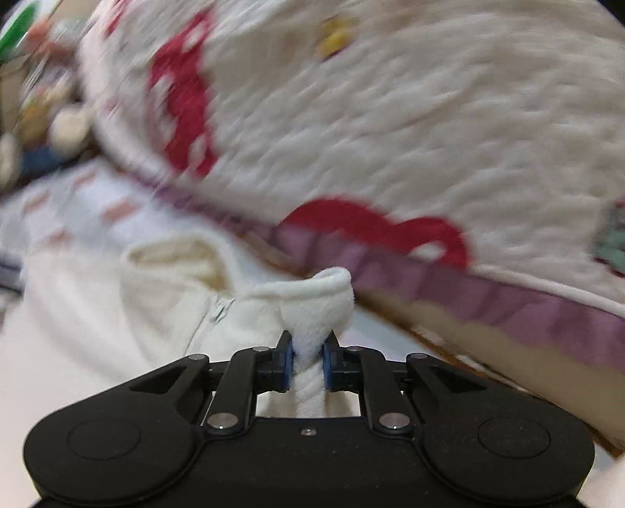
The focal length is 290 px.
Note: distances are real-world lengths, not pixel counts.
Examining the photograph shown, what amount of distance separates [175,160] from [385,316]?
0.38 meters

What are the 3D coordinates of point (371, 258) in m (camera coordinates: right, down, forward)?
(0.062, -0.012, 0.266)

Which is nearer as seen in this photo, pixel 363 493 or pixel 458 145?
pixel 363 493

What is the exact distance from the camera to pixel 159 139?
0.41 metres

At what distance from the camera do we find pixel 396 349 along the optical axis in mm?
256

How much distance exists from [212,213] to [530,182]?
376 mm

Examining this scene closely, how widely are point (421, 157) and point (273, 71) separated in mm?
166

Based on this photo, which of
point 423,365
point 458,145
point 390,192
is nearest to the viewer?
point 423,365

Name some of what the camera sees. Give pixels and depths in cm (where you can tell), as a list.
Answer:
- collar (316, 297)
- garment (117, 313)
- quilt (391, 117): 19.8 cm

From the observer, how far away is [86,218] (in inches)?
14.74

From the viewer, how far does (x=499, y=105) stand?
14.2cm

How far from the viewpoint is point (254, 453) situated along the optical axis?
49mm

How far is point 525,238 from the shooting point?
16.9 cm

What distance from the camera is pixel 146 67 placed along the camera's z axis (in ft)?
1.18

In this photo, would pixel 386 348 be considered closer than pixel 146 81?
Yes

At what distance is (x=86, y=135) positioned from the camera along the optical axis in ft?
1.66

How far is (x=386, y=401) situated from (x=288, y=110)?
26.6cm

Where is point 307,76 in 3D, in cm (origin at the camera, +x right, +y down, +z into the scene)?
(0.2, -17.6, 22.3)
